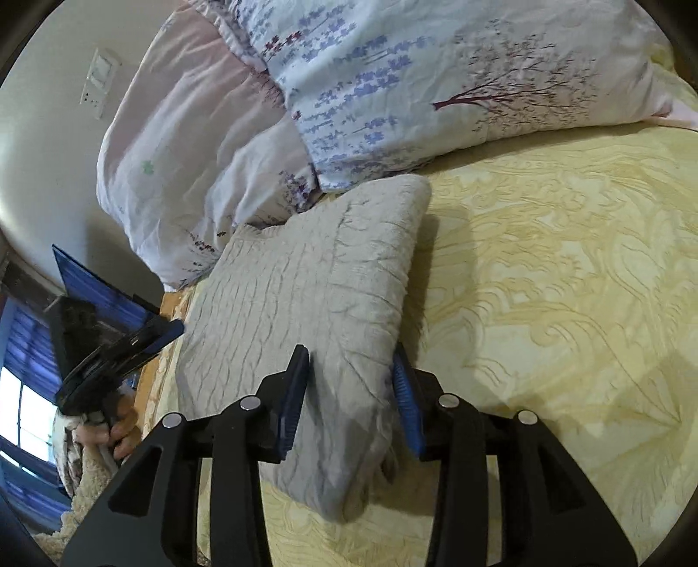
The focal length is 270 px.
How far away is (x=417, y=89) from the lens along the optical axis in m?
0.153

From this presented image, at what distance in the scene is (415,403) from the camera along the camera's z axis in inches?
3.15

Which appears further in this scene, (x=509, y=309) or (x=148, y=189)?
(x=148, y=189)

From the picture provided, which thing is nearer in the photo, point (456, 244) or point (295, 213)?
point (456, 244)

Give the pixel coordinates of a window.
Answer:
(26,405)

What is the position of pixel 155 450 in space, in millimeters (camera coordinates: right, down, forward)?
(-56, 48, 51)

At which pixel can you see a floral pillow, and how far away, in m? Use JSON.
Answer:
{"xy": [436, 87], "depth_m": 0.146}

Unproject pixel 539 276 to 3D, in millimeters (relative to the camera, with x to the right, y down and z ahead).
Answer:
(108, -4, 124)

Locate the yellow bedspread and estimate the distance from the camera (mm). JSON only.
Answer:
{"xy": [545, 305], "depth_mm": 115}

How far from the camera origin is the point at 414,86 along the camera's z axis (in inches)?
5.97

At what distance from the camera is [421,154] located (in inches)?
7.87

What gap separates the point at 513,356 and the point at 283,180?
0.278 metres

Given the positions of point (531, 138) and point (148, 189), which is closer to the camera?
point (531, 138)

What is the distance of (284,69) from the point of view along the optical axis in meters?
0.187

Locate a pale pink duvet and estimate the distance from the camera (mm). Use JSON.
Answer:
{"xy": [196, 152], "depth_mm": 265}

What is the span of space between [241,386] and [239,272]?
0.128 m

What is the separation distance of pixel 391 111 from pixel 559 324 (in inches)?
7.30

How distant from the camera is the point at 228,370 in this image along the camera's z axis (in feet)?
0.560

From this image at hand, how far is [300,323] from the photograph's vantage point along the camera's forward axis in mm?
153

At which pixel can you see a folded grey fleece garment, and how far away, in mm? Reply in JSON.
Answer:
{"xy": [305, 271], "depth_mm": 180}

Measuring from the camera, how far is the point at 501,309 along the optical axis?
0.429ft

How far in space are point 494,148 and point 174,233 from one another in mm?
438
